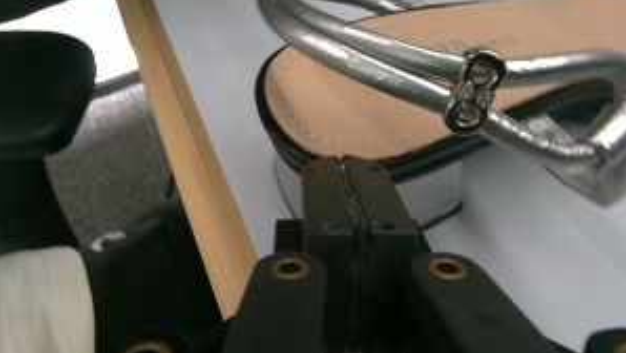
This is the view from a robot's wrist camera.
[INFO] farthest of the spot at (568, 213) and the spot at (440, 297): spot at (568, 213)
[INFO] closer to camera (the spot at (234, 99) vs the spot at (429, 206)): spot at (429, 206)
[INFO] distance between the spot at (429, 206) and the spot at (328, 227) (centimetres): 8
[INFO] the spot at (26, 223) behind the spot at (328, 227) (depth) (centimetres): 27
